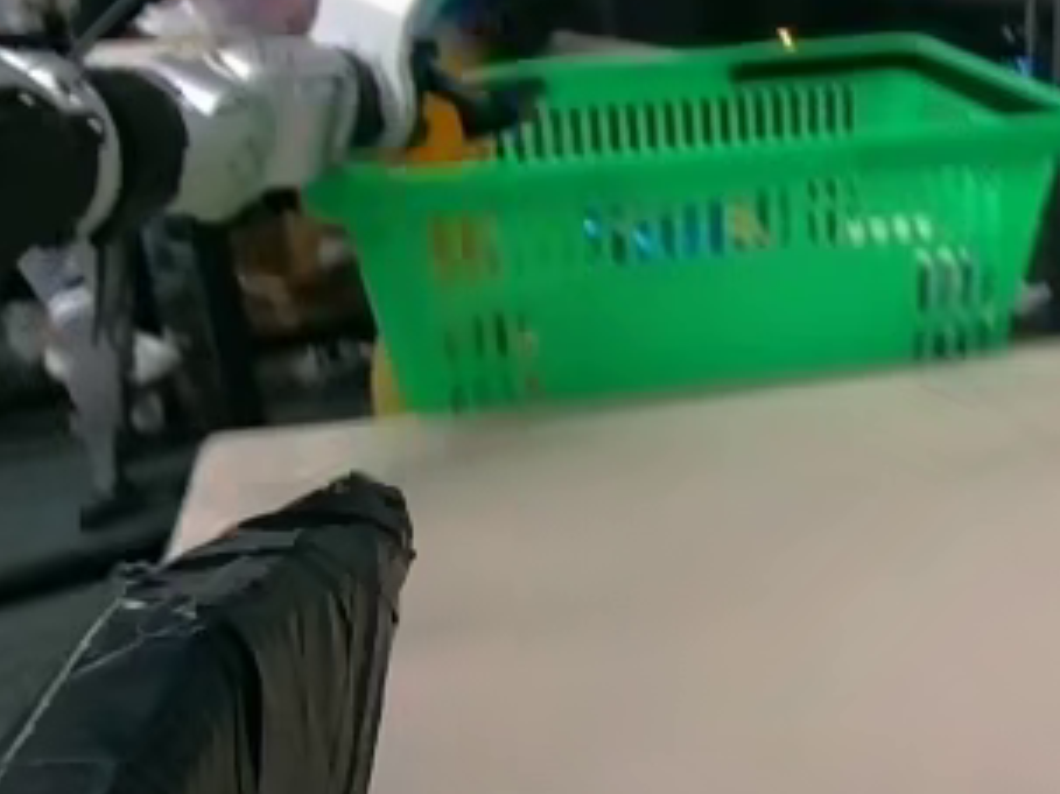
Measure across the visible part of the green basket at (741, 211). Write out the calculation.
Real size ≈ 34.8 cm
Opposite edges: (359, 250), (1052, 181)
Size in the image = √((1052 - 359)² + (250 - 181)²) = 696 px
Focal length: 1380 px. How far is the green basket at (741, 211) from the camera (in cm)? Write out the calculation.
Distance from the camera = focal length × real size / size in the image = 1380 × 34.8 / 696 = 69.0 cm
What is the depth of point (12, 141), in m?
0.419
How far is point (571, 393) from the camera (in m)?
0.693
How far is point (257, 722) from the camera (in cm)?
7.2
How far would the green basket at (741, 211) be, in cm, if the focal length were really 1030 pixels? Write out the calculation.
Distance from the camera = focal length × real size / size in the image = 1030 × 34.8 / 696 = 51.5 cm
